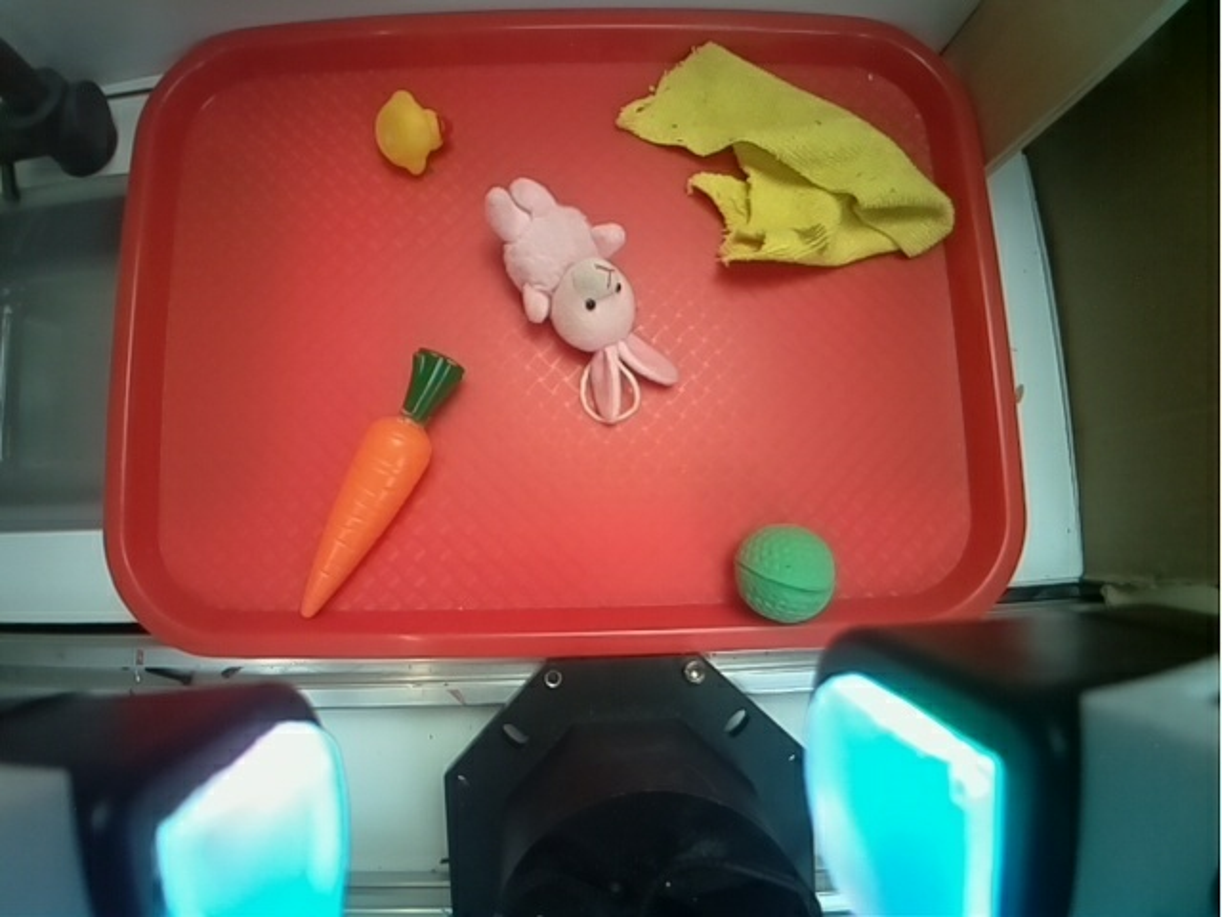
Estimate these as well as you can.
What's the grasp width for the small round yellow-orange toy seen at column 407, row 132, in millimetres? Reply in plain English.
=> Side to side, the width of the small round yellow-orange toy seen at column 407, row 132 is about 31 millimetres.
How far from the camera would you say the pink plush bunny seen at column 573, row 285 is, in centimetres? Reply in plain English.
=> In camera coordinates, the pink plush bunny seen at column 573, row 285 has a depth of 27 centimetres.
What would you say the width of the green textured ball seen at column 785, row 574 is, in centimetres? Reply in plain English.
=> The real-world width of the green textured ball seen at column 785, row 574 is close to 4 centimetres.
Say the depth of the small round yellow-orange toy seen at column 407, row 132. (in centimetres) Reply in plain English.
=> The estimated depth of the small round yellow-orange toy seen at column 407, row 132 from the camera is 28 centimetres.
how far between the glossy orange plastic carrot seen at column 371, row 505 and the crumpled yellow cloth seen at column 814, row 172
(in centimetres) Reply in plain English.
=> Between the glossy orange plastic carrot seen at column 371, row 505 and the crumpled yellow cloth seen at column 814, row 172, the distance is 26 centimetres.
